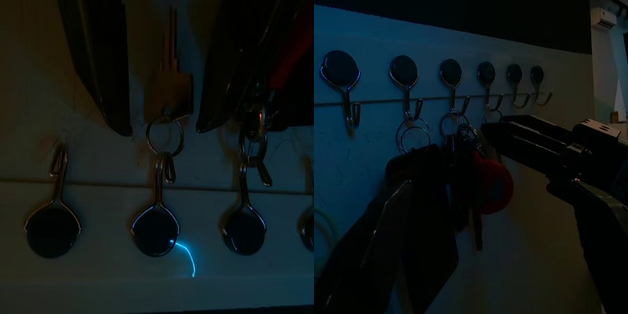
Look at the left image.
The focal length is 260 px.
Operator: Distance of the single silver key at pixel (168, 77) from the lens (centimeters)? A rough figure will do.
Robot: Approximately 10 cm
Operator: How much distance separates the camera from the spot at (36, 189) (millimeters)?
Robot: Approximately 97 mm
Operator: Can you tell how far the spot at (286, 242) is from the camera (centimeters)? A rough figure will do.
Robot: Approximately 12 cm
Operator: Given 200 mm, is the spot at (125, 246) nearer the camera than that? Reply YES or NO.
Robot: YES
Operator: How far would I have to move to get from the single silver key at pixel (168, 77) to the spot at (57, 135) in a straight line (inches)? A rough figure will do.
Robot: Approximately 2 in
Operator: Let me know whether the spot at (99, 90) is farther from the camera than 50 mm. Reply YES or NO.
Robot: YES
